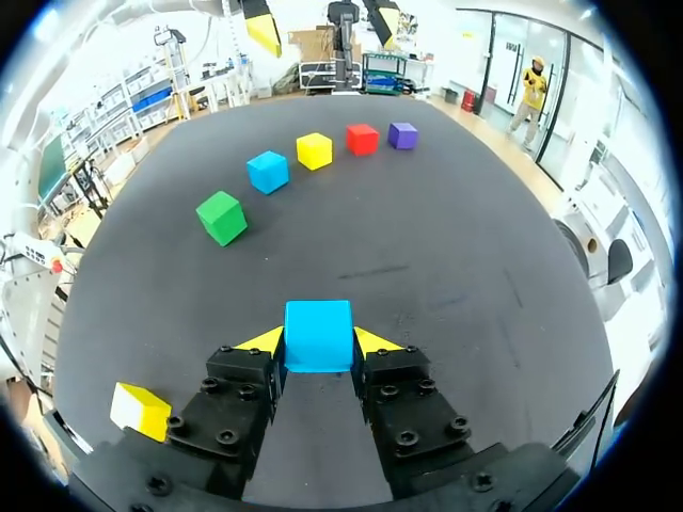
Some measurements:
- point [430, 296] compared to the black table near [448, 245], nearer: Point [430, 296]
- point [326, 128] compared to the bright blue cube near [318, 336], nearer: The bright blue cube near [318, 336]
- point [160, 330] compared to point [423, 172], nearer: Point [160, 330]
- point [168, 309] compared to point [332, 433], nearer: Point [332, 433]
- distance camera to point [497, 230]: 18.9 centimetres
